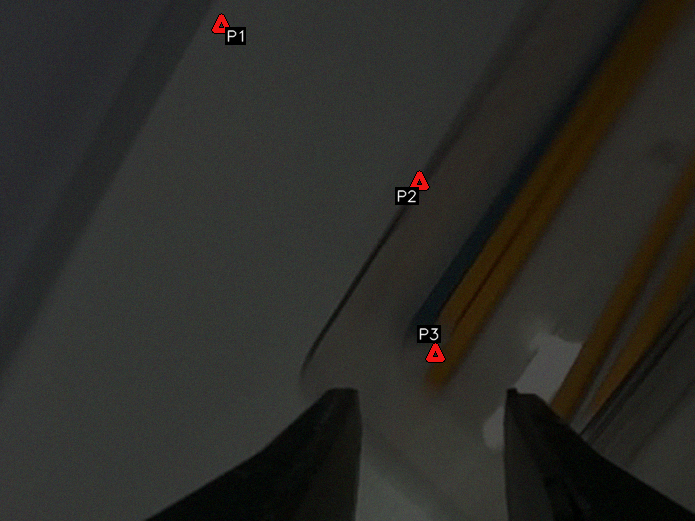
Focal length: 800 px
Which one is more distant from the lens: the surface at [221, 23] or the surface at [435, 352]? The surface at [221, 23]
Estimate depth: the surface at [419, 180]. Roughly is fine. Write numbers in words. Twenty-nine centimetres
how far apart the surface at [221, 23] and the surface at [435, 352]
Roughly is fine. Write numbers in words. Sixteen centimetres
